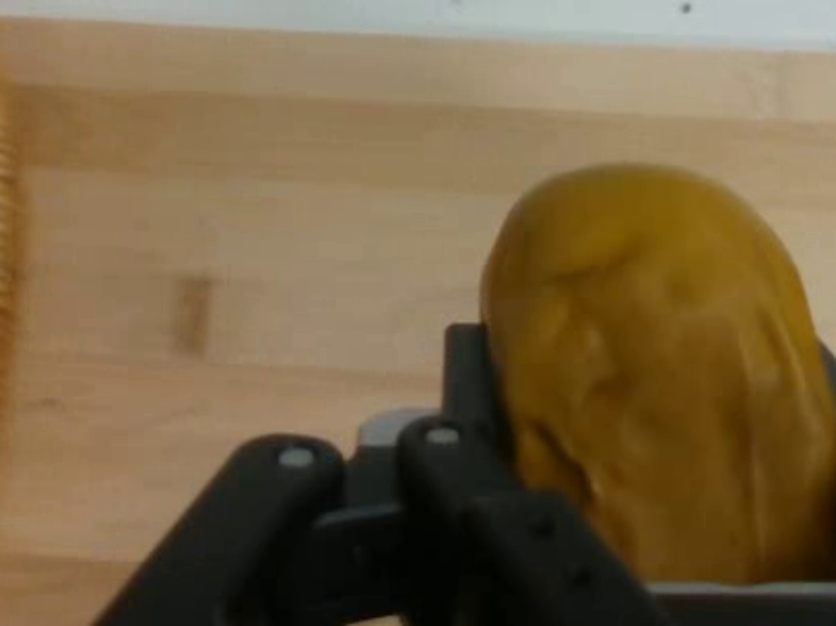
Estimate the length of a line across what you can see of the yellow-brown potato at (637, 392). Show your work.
True span ≈ 3.8 cm
Opposite edges: (509, 422), (821, 349)
Span in the image = √((821 - 509)² + (422 - 349)²) = 320 px
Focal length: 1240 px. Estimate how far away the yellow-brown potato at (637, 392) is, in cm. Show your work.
Depth = focal length × true span / span in the image = 1240 × 3.8 / 320 = 14.7 cm
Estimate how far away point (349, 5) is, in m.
0.339
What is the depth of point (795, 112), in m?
0.318
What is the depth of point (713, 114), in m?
0.319
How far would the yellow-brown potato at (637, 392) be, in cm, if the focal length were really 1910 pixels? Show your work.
Depth = focal length × true span / span in the image = 1910 × 3.8 / 320 = 22.7 cm
